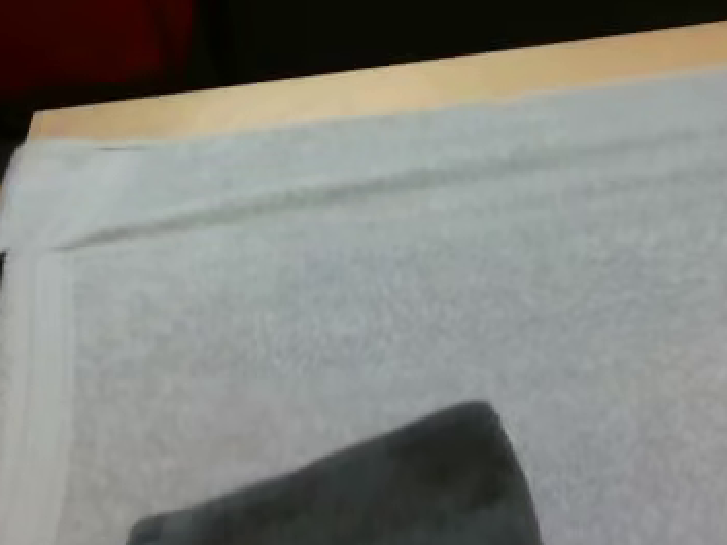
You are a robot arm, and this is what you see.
**Question:** What's the z-distance of the point at x=501, y=9 from the camera?
[A] 1.19 meters
[B] 2.84 meters
[C] 1.84 meters
[D] 4.39 meters
**Answer:** [A] 1.19 meters

**Question:** Estimate the distance from the camera to the point at x=697, y=482.
[A] 0.12 meters
[B] 0.90 meters
[C] 0.24 meters
[D] 0.47 meters
**Answer:** [D] 0.47 meters

**Question:** Where along the depth axis is the point at x=128, y=393, counting from the camera?
[A] 0.54 meters
[B] 0.27 meters
[C] 1.10 meters
[D] 2.21 meters
**Answer:** [A] 0.54 meters

**Question:** I'd like the distance from the camera to the point at x=637, y=258.
[A] 1.12 meters
[B] 0.58 meters
[C] 0.30 meters
**Answer:** [B] 0.58 meters

**Question:** Check whether the distance from the camera to the point at x=528, y=432 is below 0.3 meters.
[A] No
[B] Yes
**Answer:** [A] No

**Question:** Which is the more faraway one, the point at x=695, y=5 or the point at x=590, y=478?
[A] the point at x=695, y=5
[B] the point at x=590, y=478
**Answer:** [A] the point at x=695, y=5

**Question:** How far do you reckon the point at x=590, y=478 is from the point at x=128, y=393?
[A] 0.92 meters
[B] 0.09 meters
[C] 0.43 meters
[D] 0.20 meters
**Answer:** [D] 0.20 meters

